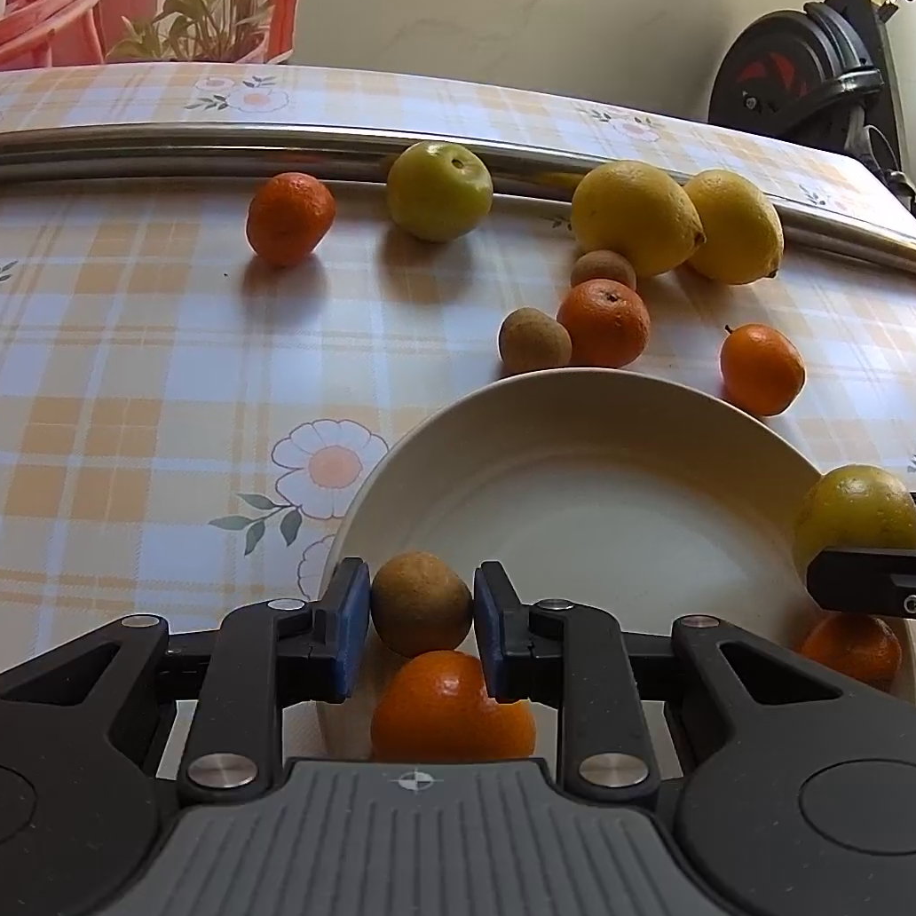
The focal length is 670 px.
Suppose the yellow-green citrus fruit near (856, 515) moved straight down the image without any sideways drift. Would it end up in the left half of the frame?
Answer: No
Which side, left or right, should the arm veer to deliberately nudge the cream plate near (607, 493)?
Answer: Right
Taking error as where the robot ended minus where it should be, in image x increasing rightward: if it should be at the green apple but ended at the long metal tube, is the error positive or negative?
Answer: Negative
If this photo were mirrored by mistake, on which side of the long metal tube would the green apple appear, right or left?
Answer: Left
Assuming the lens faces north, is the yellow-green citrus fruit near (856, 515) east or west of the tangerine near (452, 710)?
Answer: East
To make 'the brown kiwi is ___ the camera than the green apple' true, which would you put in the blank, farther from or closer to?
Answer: Closer to
